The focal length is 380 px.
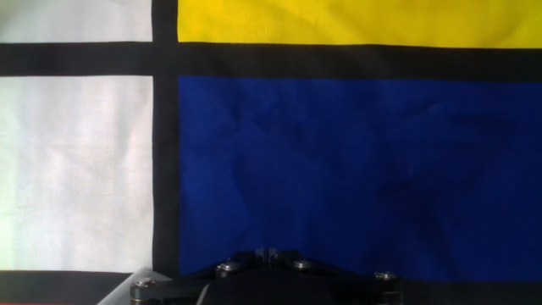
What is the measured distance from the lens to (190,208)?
30.6 centimetres

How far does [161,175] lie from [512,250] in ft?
0.929

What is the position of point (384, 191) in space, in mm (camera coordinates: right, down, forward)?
(87, 34, 303)

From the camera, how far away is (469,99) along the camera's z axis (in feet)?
0.985

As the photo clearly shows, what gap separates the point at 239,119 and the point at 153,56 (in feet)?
0.278

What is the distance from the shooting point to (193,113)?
0.305 meters

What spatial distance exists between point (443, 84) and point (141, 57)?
0.239 m

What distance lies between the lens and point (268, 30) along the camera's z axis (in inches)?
11.94

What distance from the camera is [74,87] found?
1.009 feet

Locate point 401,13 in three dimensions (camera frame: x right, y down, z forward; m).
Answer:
(0.100, -0.106, 0.300)

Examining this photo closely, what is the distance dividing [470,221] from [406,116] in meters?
0.096

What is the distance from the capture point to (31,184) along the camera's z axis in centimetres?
30.9

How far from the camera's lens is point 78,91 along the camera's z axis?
307 mm

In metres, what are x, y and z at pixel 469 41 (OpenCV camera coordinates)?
(0.153, -0.083, 0.299)

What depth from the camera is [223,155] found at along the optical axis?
1.002 ft

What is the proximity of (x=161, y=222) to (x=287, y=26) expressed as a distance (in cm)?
18.5

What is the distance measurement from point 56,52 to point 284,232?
232 mm

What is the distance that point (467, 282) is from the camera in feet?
0.990
